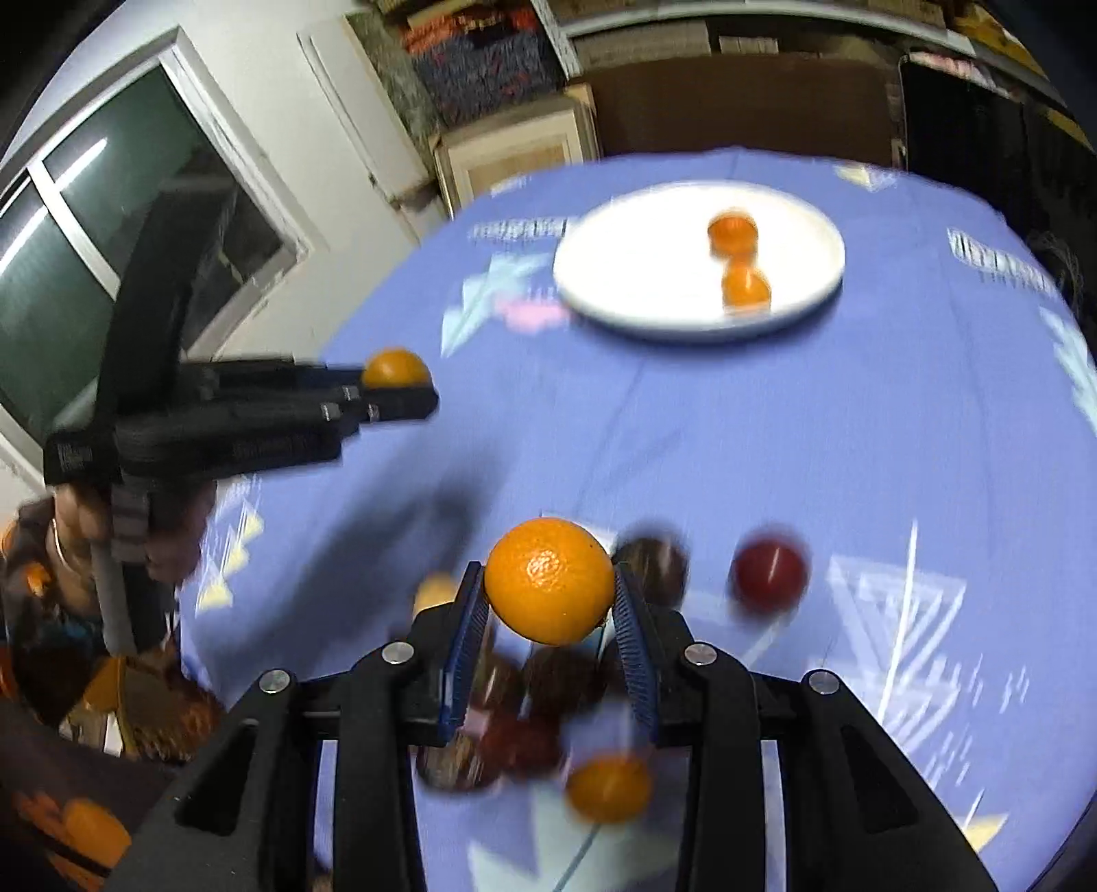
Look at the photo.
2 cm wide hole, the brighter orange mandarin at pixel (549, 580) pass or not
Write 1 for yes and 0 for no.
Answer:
0
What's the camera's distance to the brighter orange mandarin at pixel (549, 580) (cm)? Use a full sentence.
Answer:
The brighter orange mandarin at pixel (549, 580) appears at a camera distance of 10.3 cm.
